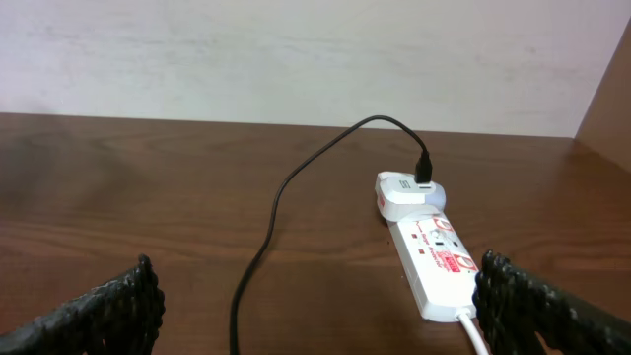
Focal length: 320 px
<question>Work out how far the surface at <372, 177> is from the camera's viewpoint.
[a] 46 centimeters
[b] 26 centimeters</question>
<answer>[a] 46 centimeters</answer>
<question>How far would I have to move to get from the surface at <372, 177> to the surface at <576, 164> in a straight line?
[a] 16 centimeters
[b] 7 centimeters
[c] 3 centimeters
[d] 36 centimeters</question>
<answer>[d] 36 centimeters</answer>
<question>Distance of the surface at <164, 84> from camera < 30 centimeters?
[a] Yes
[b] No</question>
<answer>[b] No</answer>
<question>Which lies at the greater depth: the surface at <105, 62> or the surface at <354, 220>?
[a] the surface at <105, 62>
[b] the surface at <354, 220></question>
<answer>[a] the surface at <105, 62></answer>
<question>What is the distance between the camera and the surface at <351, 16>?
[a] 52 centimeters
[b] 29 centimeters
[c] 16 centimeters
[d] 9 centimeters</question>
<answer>[a] 52 centimeters</answer>
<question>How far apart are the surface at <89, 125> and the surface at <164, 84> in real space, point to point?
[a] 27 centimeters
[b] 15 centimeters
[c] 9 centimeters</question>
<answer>[b] 15 centimeters</answer>
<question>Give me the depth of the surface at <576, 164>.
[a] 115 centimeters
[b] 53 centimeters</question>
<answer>[b] 53 centimeters</answer>
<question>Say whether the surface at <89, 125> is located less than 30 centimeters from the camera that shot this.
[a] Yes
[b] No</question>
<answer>[b] No</answer>
